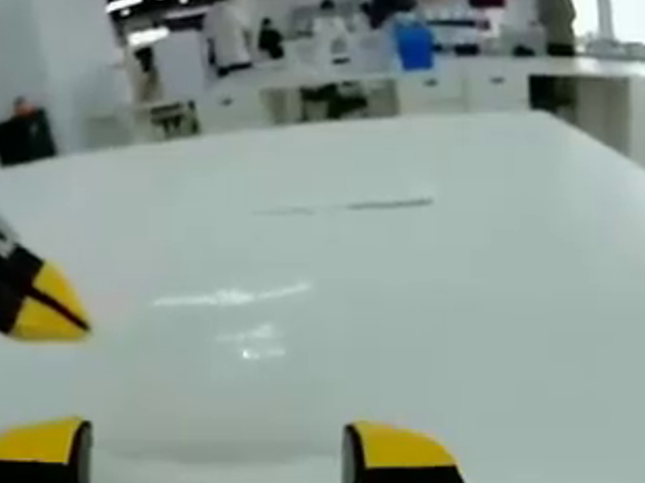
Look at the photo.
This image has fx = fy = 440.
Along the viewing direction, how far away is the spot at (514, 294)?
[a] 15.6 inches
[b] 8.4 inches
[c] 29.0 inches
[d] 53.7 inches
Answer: a
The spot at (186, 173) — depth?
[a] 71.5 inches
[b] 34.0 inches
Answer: b
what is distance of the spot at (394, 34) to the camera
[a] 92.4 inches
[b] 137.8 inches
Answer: a
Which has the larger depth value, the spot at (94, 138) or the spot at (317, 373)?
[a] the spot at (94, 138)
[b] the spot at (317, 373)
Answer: a
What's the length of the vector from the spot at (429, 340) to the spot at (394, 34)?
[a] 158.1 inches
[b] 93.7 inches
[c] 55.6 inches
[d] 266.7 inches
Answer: b
